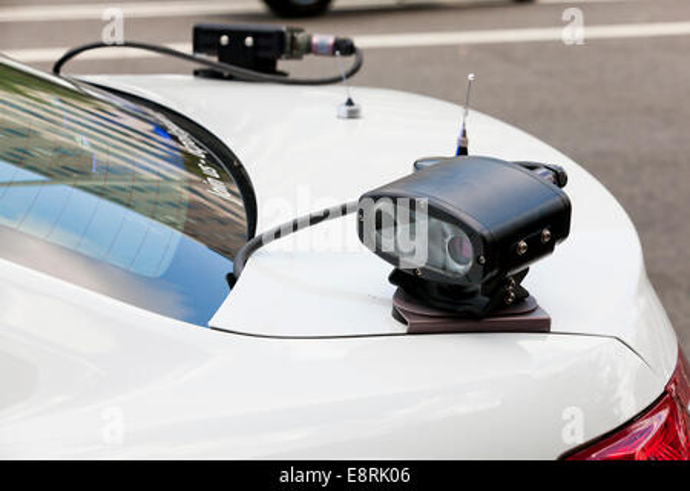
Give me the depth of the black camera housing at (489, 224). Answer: Approximately 1.3 meters.
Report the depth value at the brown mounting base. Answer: Approximately 1.4 meters.
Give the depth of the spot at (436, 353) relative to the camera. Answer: Looks like 1.4 meters.
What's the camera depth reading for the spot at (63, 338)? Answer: 1.3 meters.
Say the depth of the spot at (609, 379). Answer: That's 1.4 meters.
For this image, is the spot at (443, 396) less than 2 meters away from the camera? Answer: yes
